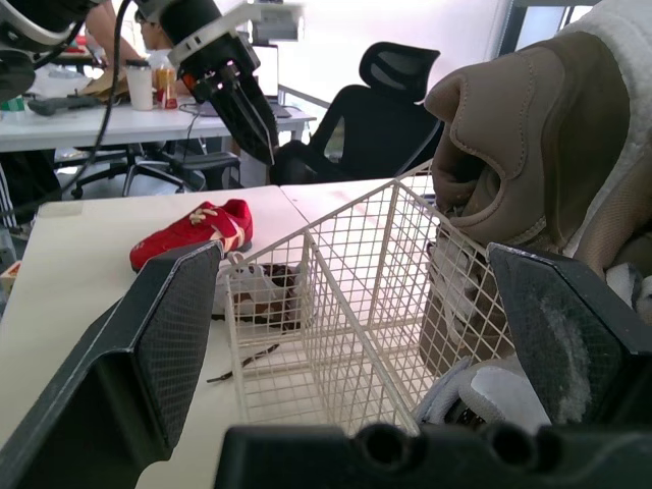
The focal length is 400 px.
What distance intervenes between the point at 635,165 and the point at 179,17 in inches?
12.37

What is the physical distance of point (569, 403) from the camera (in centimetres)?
6.9

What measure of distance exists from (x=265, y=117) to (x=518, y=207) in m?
0.231

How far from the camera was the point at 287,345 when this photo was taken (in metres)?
0.403

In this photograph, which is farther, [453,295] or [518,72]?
[453,295]

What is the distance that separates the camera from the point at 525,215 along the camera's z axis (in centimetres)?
19.0

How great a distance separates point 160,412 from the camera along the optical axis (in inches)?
2.59

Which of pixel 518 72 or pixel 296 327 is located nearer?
pixel 518 72

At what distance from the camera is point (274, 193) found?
0.753 m

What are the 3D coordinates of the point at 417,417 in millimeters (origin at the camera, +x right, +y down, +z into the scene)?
(41, 76, 174)

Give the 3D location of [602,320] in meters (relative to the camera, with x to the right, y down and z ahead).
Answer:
(0.044, 0.012, 0.062)

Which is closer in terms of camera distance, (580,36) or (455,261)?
(580,36)

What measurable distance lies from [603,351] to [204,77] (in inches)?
13.04

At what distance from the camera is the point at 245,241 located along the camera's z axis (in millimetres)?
551

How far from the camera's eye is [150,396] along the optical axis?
6.3 cm

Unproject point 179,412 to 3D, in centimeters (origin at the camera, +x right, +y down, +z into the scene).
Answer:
(-2.6, 3.1, 7.3)

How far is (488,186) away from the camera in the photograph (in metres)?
0.214

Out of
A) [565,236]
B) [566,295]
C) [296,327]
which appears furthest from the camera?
[296,327]

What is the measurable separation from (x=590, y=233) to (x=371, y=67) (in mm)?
1300

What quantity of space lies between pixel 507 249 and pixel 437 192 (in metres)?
0.165

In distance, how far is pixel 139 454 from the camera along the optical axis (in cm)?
6.5

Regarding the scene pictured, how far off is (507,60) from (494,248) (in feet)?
0.390

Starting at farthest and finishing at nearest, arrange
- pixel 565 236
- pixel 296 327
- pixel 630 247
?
pixel 296 327
pixel 565 236
pixel 630 247
